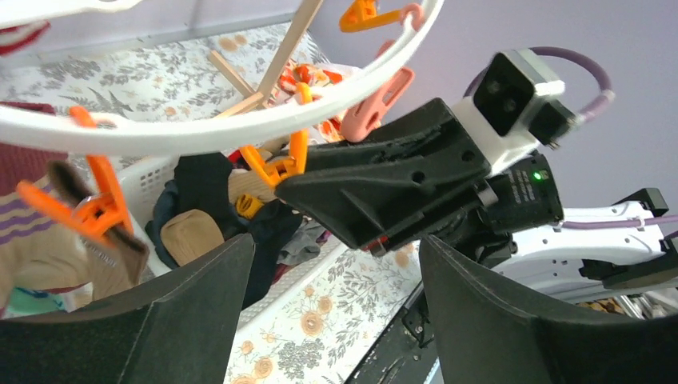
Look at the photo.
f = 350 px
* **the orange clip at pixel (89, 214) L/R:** Left.
